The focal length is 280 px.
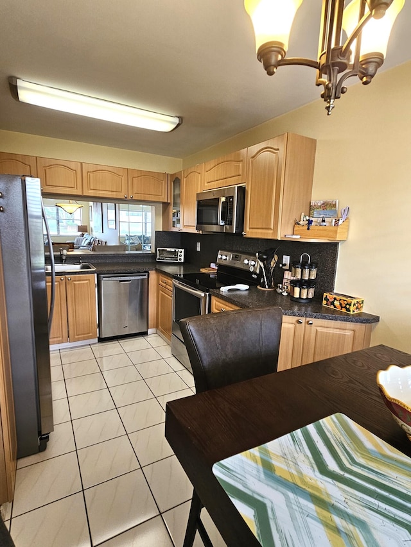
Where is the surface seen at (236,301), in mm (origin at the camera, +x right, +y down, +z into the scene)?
(234, 212, 2158)

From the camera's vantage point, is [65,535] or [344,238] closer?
[65,535]

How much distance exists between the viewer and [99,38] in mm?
1554

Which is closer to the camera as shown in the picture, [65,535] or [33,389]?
[65,535]

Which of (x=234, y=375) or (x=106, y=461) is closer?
(x=234, y=375)

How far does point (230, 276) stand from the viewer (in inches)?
118

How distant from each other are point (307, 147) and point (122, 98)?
1.52 m

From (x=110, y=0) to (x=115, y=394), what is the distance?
2543 mm

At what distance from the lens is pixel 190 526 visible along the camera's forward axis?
1076 mm

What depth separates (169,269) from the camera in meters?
3.58

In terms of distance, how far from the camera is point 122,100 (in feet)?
7.54

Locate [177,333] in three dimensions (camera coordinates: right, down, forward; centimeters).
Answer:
(-30, 65, 307)

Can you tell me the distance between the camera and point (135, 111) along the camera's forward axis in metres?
2.38

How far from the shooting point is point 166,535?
4.29ft

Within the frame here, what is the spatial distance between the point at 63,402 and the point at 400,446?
232 cm

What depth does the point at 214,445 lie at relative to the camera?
724 mm

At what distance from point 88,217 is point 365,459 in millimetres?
4014

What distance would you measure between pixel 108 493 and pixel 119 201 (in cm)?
329

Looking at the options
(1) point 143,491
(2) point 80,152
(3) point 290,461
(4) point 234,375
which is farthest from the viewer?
(2) point 80,152

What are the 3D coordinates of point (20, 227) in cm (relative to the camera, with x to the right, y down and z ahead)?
(-102, -26, 156)

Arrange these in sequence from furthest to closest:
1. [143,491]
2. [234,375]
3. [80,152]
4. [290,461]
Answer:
[80,152]
[143,491]
[234,375]
[290,461]

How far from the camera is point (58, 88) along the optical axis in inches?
82.9

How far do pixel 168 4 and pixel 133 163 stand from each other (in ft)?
8.66
